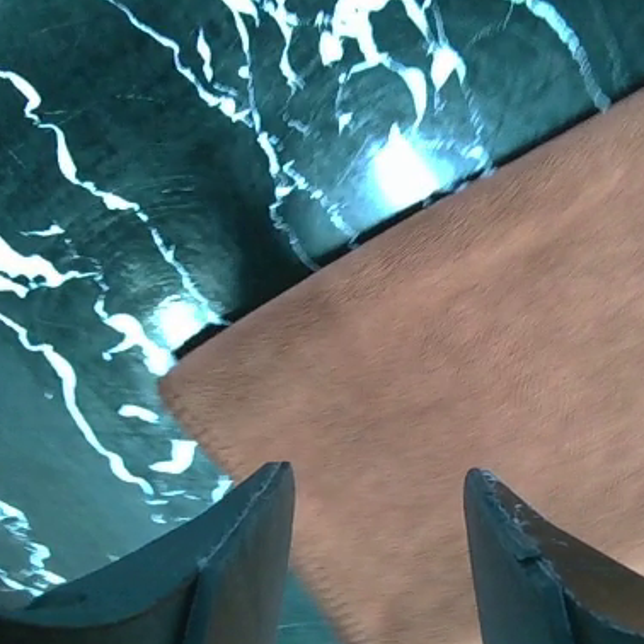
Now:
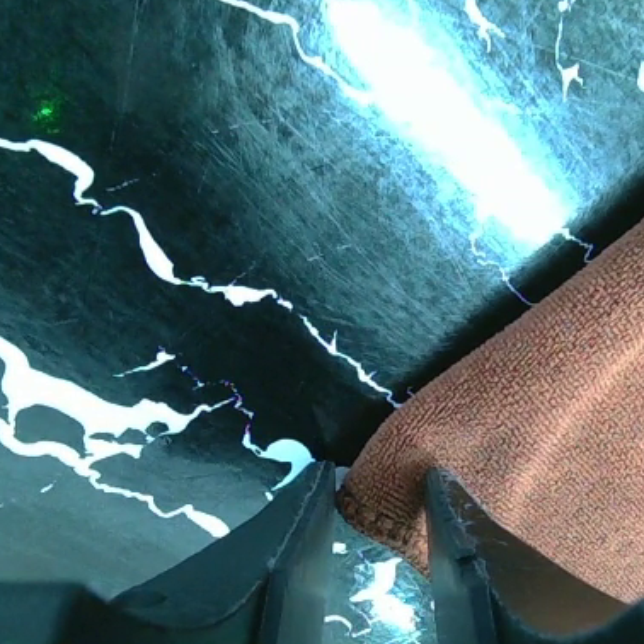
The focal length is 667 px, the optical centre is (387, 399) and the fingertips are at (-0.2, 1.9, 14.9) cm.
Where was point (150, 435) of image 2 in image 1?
[34, 283]
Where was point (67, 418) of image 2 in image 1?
out of view
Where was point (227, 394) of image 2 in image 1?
[92, 268]
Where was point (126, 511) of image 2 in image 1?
[4, 336]
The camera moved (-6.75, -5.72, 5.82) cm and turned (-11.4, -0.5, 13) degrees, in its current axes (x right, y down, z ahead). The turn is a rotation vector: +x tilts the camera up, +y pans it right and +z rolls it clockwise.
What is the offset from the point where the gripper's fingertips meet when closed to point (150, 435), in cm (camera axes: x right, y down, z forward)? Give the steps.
In image 1: (34, 283)
Lens distortion: small
Without the rotation = (34, 283) rotated by (11.4, 0.5, -13) degrees = (-7, 229)
Parallax in y = 229 − 435 = -206 px
Pixels from centre = 229 − 399 = -170 px
Depth = (focal length × move down − pixels from centre × move ahead) / parallax = (667 × (-5.72) − (-170) × 5.82) / (-206) = (-3815.24 − (-989.4)) / (-206) = -2825.84 / (-206) = 13.7 cm
Right of the camera = (x − centre x) × depth / focal length = (150 − 387) × 13.7 / 667 = -4.9 cm
Down from the camera = (y − centre y) × depth / focal length = (435 − 399) × 13.7 / 667 = 0.7 cm
From the fingertips = (right, down, depth) − fingertips = (-4.9, 0.7, 13.7) − (-0.2, 1.9, 14.9) = (-4.7, -1.2, -1.2) cm
Between the fingers? maybe
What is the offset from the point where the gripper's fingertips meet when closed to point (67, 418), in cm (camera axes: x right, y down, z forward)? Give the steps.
In image 1: out of view, so can't triangulate
Depth by eye ≈ 13.0 cm
Right of the camera = (x − centre x) × depth / focal length = (67 − 387) × 13.0 / 667 = -6.2 cm
Down from the camera = (y − centre y) × depth / focal length = (418 − 399) × 13.0 / 667 = 0.4 cm
From the fingertips = (right, down, depth) − fingertips = (-6.2, 0.4, 13.0) − (-0.2, 1.9, 14.9) = (-6.0, -1.5, -1.9) cm
Between the fingers? no
